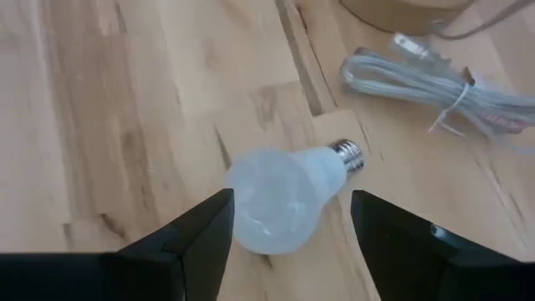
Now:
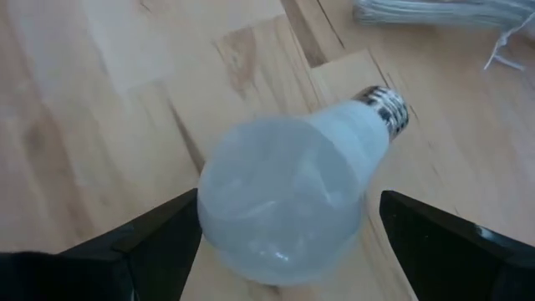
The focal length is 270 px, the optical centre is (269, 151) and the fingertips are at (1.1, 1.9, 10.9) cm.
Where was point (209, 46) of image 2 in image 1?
[246, 95]
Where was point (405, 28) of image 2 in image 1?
[380, 97]
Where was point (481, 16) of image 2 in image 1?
[426, 98]
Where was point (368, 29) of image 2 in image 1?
[354, 95]
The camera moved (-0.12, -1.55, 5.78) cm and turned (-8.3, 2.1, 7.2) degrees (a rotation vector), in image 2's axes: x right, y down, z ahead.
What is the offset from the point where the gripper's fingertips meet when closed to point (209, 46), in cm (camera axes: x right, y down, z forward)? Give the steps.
Match in image 1: (246, 95)
Lens distortion: small, but the shift is too small to rely on once the turn is undone
Depth by eye ≈ 12.6 cm
Right of the camera = (x − centre x) × depth ÷ focal length = (209 − 269) × 12.6 ÷ 270 = -2.8 cm
Down from the camera = (y − centre y) × depth ÷ focal length = (46 − 151) × 12.6 ÷ 270 = -4.9 cm
From the fingertips = (right, down, depth) − fingertips = (-2.8, -4.9, 12.6) − (1.1, 1.9, 10.9) = (-3.9, -6.8, 1.7) cm
Between the fingers? no
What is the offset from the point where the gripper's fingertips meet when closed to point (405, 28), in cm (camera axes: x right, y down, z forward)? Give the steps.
Match in image 1: (380, 97)
Lens distortion: small
Without the rotation = (380, 97) rotated by (8.3, -2.1, -7.2) degrees = (363, 42)
Shift in x = 363 − 405 = -42 px
Pixels from centre = 363 − 269 = 94 px
Depth = (focal length × move right − pixels from centre × move ahead) ÷ shift = (270 × (-0.12) − 94 × 5.78) ÷ (-42) = (-32.4 − 543.32) ÷ (-42) = -575.72 ÷ (-42) = 13.7 cm
Right of the camera = (x − centre x) × depth ÷ focal length = (405 − 269) × 13.7 ÷ 270 = 6.9 cm
Down from the camera = (y − centre y) × depth ÷ focal length = (28 − 151) × 13.7 ÷ 270 = -6.2 cm
From the fingertips = (right, down, depth) − fingertips = (6.9, -6.2, 13.7) − (1.1, 1.9, 10.9) = (5.8, -8.1, 2.8) cm
Between the fingers? no
